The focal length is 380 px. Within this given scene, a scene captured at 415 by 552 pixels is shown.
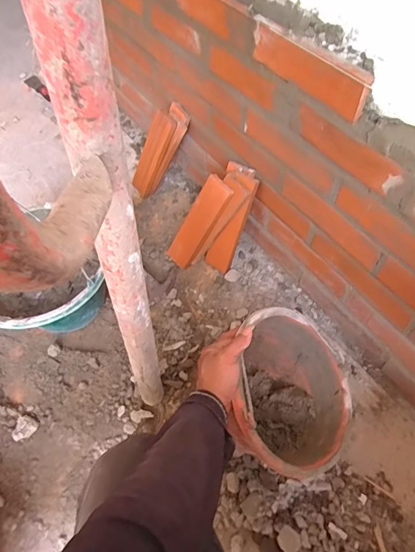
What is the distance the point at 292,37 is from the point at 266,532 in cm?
75.8

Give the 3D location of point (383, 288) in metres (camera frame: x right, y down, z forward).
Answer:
(0.296, 0.021, 0.646)

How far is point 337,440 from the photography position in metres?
0.592

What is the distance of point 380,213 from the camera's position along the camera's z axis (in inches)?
22.41

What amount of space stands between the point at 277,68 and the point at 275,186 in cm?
21.8

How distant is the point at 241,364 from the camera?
52.4 cm

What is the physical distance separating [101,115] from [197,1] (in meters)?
0.577

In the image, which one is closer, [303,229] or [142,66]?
[303,229]

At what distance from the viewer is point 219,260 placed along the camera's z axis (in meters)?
0.902

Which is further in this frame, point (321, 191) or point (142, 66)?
point (142, 66)

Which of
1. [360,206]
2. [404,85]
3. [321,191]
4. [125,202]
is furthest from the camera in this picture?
[321,191]

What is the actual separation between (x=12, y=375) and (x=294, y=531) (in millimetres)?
596

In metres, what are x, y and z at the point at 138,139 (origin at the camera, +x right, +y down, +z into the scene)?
(-0.219, -0.431, 1.213)

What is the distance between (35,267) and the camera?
0.118 meters

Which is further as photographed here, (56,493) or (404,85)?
(56,493)

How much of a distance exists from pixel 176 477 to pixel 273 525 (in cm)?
32.6

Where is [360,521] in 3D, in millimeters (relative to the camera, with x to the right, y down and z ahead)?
(248, 398, 622)

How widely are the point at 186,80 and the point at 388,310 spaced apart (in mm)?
639

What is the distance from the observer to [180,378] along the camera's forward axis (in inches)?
30.11

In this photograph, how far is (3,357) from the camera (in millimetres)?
806

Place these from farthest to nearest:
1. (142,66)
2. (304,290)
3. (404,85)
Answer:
1. (142,66)
2. (304,290)
3. (404,85)

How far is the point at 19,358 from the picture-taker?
80.7cm

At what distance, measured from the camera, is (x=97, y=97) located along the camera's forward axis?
24.2 cm
